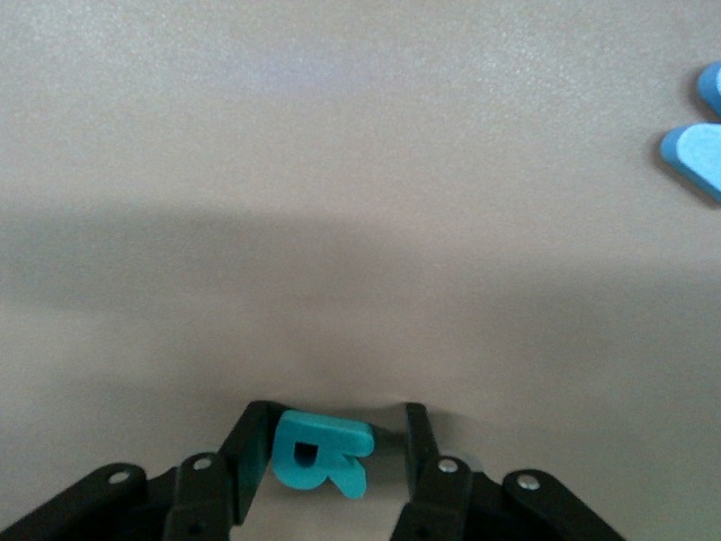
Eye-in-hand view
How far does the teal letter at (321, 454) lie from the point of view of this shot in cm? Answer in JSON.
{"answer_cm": 14.7}

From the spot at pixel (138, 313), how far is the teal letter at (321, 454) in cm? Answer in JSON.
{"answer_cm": 7.7}

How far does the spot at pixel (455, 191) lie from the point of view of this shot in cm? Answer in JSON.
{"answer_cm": 13.3}

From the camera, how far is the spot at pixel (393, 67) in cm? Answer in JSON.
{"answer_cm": 12.5}

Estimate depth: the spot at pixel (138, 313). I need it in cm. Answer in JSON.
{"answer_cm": 14.4}

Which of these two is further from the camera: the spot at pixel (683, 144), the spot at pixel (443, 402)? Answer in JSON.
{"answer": "spot at pixel (443, 402)"}

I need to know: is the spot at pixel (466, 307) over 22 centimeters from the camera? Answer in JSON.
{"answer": false}

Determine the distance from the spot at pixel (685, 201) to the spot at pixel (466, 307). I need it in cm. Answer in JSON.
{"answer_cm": 7.4}

